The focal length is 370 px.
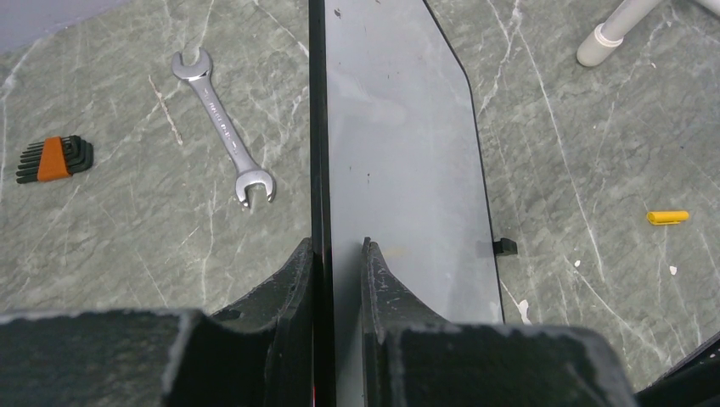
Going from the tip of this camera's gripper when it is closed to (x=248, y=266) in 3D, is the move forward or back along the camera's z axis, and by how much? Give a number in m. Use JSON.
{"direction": "forward", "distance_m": 0.237}

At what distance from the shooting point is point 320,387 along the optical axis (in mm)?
110

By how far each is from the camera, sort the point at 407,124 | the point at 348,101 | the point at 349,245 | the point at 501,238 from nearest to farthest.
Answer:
1. the point at 349,245
2. the point at 348,101
3. the point at 407,124
4. the point at 501,238

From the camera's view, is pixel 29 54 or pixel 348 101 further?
pixel 29 54

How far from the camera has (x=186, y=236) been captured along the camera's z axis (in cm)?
39.3

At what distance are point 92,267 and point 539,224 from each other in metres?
0.485

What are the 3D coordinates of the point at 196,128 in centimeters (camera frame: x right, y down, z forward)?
(-19.0, -9.1, 42.6)

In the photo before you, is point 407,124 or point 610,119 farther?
point 610,119

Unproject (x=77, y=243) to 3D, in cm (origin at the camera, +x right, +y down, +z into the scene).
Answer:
(-30.1, 4.1, 38.8)

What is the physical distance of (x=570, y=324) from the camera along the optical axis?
1.250ft

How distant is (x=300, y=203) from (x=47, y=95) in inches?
13.19

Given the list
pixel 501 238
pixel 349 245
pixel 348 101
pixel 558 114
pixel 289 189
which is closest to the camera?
pixel 349 245

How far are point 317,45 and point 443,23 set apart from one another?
0.393 m

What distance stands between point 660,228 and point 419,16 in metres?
0.364

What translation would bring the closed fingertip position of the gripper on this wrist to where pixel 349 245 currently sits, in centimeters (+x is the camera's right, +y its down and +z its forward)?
(0.2, -0.3, -1.3)

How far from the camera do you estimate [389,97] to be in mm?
200

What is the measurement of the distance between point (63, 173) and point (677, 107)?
2.395 feet

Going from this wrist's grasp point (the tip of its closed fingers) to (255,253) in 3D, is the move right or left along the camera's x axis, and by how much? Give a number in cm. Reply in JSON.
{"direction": "left", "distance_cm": 10.4}

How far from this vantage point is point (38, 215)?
1.296ft

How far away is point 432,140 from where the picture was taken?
0.254 metres

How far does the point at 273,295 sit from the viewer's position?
89 mm

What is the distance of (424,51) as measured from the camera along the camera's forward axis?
27.9 cm

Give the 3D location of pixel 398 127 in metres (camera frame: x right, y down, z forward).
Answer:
(0.022, -0.043, 0.203)

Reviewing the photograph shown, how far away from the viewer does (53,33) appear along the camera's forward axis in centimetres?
45.6

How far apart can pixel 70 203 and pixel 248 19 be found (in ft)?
0.997

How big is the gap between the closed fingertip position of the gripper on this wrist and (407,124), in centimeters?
9.9

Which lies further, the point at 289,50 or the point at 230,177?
the point at 289,50
